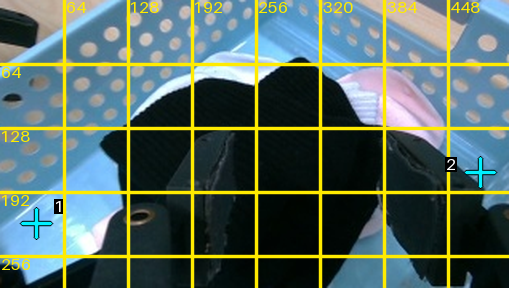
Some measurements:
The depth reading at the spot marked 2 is 19.6 centimetres.
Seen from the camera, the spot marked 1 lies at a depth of 22.6 centimetres.
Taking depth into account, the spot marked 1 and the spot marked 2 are 27.2 centimetres apart.
